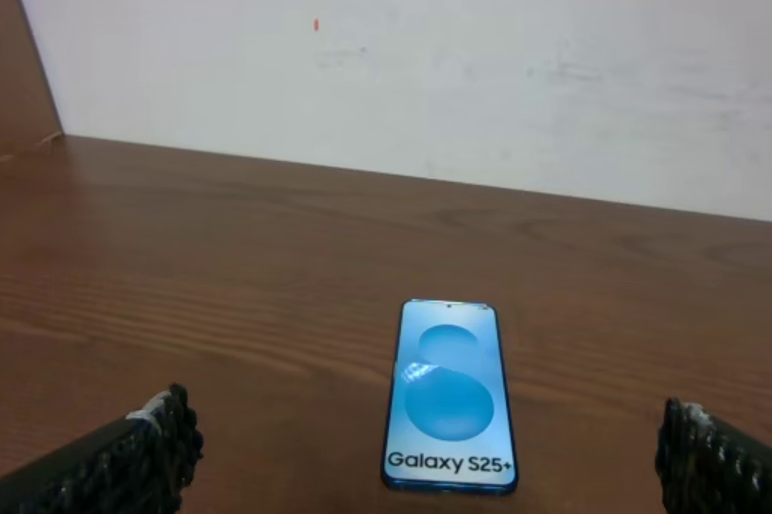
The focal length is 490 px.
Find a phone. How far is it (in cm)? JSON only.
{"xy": [449, 442], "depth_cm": 28.0}
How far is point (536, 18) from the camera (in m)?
0.52
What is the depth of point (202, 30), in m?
0.57
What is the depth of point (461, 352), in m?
0.34
